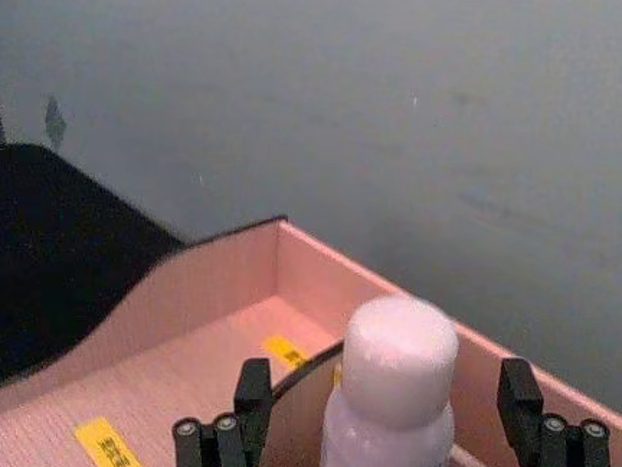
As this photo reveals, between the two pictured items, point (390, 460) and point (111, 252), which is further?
point (111, 252)

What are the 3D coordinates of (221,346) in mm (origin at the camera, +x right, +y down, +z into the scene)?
(-50, 64, 332)

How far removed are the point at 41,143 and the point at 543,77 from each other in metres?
0.759

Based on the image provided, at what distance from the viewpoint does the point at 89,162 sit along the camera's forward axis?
2.432 feet

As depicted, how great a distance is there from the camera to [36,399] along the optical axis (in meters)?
0.290

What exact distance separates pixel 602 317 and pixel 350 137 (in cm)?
20.0

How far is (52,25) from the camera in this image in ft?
2.292

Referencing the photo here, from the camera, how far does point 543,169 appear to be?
0.301 m

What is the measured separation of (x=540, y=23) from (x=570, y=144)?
65mm

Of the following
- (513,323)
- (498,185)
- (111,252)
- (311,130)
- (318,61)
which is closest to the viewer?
(498,185)

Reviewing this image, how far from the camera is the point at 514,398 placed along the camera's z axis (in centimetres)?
14.7

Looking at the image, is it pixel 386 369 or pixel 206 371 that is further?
pixel 206 371

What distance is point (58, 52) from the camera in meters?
0.709

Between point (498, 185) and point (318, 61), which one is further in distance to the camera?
point (318, 61)

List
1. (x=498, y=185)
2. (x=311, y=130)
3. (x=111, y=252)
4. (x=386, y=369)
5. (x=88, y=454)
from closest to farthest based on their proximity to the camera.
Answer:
(x=386, y=369)
(x=88, y=454)
(x=498, y=185)
(x=311, y=130)
(x=111, y=252)

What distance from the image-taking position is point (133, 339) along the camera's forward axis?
31.7 cm

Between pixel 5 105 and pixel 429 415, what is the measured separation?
93.1cm

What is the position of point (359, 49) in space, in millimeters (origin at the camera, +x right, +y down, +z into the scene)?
(32, -122, 369)

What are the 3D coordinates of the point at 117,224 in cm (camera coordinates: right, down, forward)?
(-20.9, -1.1, 63.6)

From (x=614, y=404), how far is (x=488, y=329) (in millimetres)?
83

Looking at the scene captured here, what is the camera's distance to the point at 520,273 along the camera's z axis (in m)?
0.333

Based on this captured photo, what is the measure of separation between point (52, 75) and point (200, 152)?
326mm

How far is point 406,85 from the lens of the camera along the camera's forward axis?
35.0cm
